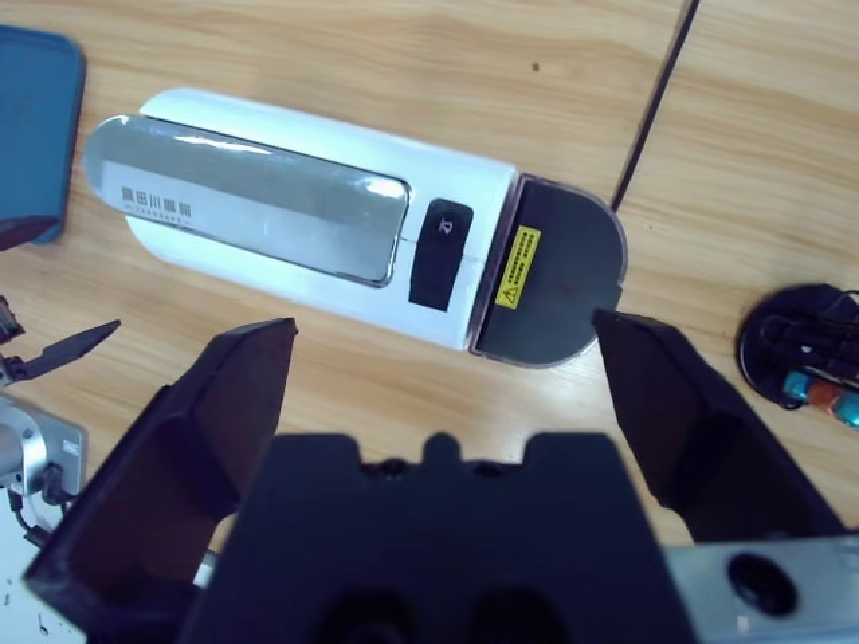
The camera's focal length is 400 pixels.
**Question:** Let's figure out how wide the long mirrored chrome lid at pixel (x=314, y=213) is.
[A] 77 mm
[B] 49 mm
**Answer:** B

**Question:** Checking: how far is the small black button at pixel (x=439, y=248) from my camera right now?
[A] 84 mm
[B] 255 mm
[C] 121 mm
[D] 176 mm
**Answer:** D

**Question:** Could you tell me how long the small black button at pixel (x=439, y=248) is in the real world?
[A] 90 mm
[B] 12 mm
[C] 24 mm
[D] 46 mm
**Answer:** D

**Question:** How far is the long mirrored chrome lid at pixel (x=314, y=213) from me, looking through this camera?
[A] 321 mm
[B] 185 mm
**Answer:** B

